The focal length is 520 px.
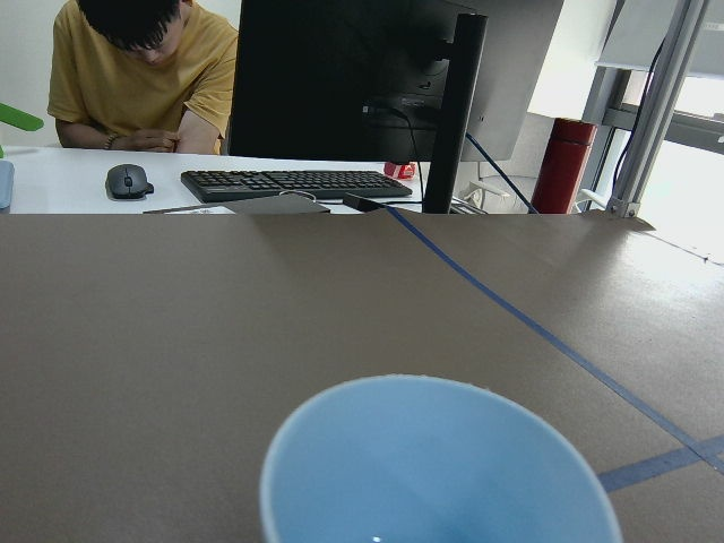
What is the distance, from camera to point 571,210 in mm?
843

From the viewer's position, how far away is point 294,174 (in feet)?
3.391

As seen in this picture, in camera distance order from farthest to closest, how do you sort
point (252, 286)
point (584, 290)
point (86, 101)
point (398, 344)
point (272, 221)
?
1. point (86, 101)
2. point (272, 221)
3. point (584, 290)
4. point (252, 286)
5. point (398, 344)

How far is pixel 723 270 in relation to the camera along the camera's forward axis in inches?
24.61

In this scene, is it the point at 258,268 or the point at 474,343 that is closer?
the point at 474,343

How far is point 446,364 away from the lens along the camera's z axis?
13.58 inches

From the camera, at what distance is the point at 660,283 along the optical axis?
55.5 cm

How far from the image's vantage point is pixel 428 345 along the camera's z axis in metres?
0.365

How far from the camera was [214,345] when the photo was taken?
327mm

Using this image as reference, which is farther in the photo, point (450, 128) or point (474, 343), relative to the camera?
point (450, 128)

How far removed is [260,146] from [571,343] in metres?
0.417

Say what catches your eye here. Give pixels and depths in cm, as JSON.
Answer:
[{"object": "seated person", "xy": [140, 79], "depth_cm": 119.6}, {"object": "keyboard", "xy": [295, 184], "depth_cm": 96.4}]

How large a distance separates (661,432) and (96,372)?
0.327m

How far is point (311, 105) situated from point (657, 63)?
0.470 m

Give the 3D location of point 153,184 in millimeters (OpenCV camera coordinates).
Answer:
(-363, -147, 908)

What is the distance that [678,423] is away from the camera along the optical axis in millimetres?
321

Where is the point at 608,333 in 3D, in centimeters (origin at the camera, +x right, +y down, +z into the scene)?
(20.0, 5.2, 42.4)

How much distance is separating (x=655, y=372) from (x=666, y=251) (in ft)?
1.141
